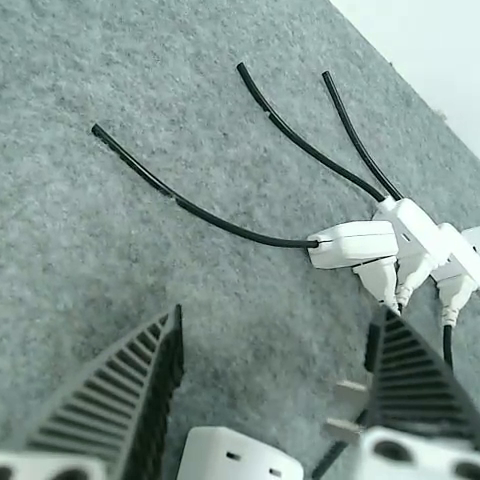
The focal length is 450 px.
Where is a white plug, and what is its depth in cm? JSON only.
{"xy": [217, 454], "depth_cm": 16.0}
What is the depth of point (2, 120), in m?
0.177
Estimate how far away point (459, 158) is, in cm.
44.4
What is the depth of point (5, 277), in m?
0.159
